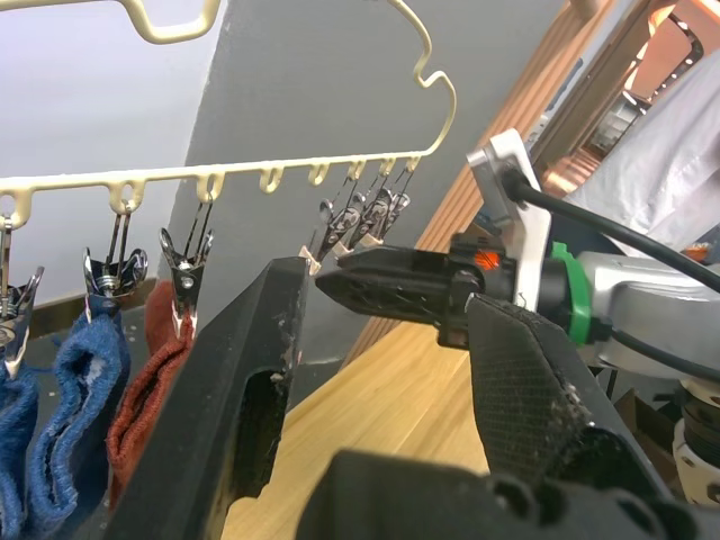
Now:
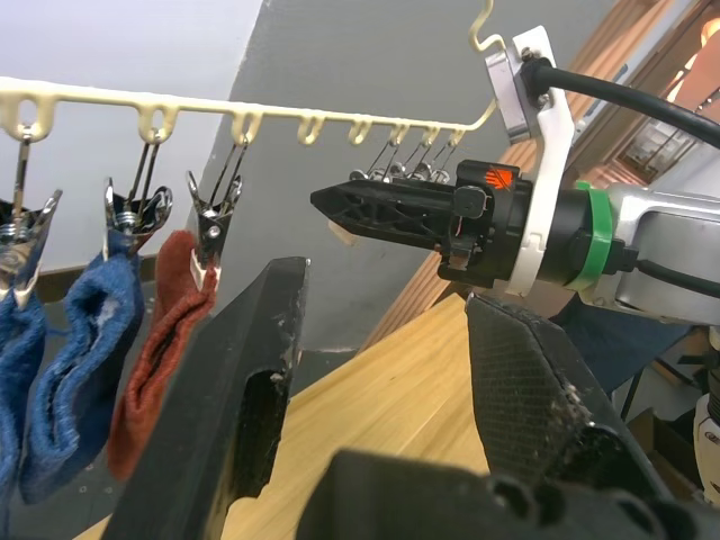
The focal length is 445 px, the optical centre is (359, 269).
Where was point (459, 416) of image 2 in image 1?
[444, 421]
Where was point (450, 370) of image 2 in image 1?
[432, 375]
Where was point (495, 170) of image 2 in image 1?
moved
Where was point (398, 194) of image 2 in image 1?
moved
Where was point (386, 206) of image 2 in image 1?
moved
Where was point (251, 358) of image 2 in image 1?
on the gripper
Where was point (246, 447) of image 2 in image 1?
on the gripper
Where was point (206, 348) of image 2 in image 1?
on the gripper
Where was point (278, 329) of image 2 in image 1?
on the gripper
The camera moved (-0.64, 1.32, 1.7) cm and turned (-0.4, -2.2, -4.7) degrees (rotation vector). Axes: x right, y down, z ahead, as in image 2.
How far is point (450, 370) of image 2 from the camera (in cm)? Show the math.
Same point in image 1: (432, 375)
Lens distortion: small
Corrected for the turn = (432, 375) rotated by (0.4, 2.2, 4.7) degrees = (441, 379)
Shift in x = 441 - 450 = -9 px, too small to triangulate
Estimated depth ≈ 46.8 cm
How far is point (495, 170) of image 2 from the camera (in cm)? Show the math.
Same point in image 1: it moved, so can't triangulate
Estimated depth ≈ 19.7 cm
